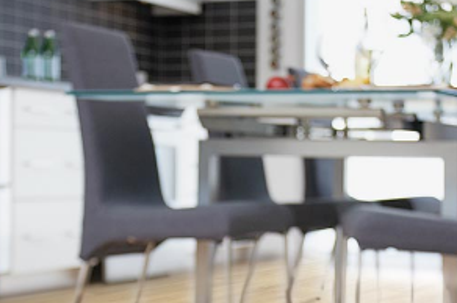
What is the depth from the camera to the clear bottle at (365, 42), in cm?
331.2
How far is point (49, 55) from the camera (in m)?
5.641
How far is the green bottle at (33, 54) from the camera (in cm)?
549.6
